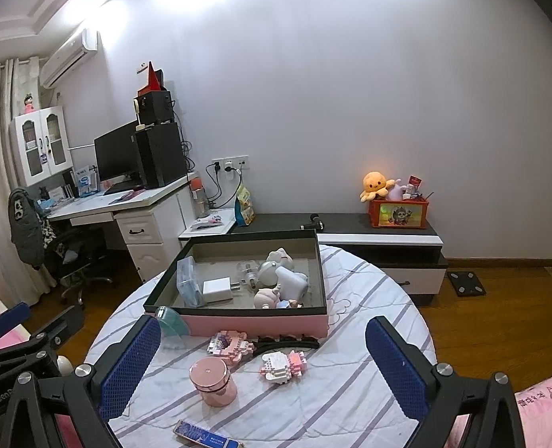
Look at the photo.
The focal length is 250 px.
[request] Can you tell me whether the point at (163, 229) or the point at (334, 354) is closer to the camera?
[reply] the point at (334, 354)
[request] Compare the depth of the point at (209, 224) and the point at (126, 369). Which is farther?
[reply] the point at (209, 224)
[request] Range to the point at (58, 233)?
[reply] 131 cm
[request] When you look at this photo, can you tell me which of the two, the point at (77, 213) or the point at (237, 358), is positioned farther away from the camera that took it?
[reply] the point at (77, 213)
[request] The point at (163, 229) and the point at (126, 369): distance?
[reply] 128 cm
[request] Between the point at (209, 224) and the point at (77, 213), how far is it?
[reply] 95 cm
